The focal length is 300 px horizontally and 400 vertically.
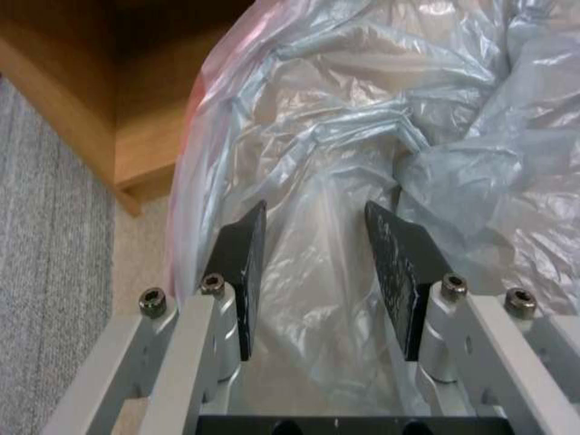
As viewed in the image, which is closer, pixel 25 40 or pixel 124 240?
pixel 25 40

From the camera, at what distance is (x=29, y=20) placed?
305 millimetres

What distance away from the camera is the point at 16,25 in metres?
0.28

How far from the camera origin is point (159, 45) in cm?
50.1

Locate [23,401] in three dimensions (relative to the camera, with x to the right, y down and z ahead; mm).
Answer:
(-352, 182, 386)

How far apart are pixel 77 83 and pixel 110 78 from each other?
4.05 inches

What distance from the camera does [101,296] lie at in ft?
1.41

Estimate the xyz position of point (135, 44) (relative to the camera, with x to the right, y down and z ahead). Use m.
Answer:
(-0.268, -0.225, 0.507)

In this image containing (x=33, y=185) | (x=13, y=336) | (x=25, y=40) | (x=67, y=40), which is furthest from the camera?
(x=33, y=185)

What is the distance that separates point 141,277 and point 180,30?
321 millimetres

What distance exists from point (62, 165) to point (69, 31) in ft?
0.72

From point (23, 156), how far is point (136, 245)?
0.944ft

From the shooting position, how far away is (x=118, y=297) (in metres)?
0.43

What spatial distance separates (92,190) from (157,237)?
14.9 centimetres

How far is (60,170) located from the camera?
0.52m

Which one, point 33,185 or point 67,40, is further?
point 33,185

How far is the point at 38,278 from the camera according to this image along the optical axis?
44.8cm

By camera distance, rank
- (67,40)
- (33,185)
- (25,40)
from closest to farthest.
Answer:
(25,40), (67,40), (33,185)

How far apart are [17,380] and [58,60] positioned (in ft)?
1.07

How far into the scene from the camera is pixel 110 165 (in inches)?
16.08

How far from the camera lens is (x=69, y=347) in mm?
409

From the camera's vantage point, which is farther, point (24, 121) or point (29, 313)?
point (24, 121)

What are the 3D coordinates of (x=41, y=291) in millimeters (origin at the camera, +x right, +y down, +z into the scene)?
(-375, 84, 441)
